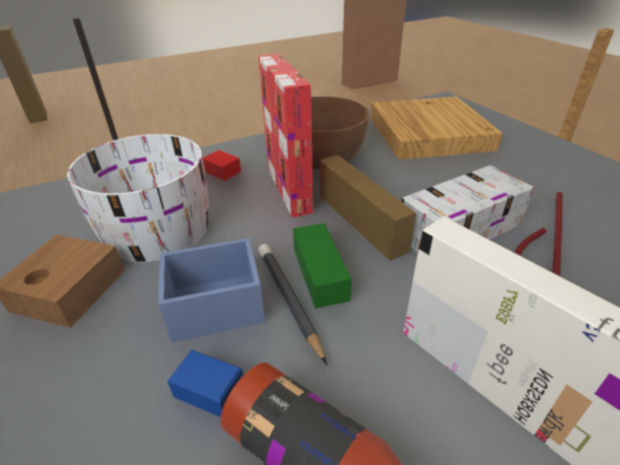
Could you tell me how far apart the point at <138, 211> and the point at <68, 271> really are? 70 millimetres
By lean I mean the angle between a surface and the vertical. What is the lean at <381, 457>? 59°
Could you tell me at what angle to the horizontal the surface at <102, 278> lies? 90°
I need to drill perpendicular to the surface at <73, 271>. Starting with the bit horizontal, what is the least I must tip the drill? 90°
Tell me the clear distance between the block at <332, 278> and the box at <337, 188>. 38 millimetres
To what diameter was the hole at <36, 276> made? 18 millimetres
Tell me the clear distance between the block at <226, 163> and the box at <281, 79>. 33 millimetres
